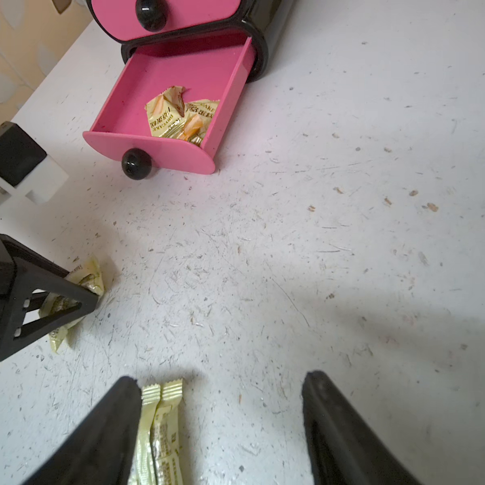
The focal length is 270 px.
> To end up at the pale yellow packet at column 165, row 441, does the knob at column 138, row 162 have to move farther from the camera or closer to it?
Closer.
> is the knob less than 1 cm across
Nope.
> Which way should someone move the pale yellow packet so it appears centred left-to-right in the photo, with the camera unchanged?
Right.
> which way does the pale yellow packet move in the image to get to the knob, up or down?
Up.
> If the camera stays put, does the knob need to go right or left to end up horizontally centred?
Right.
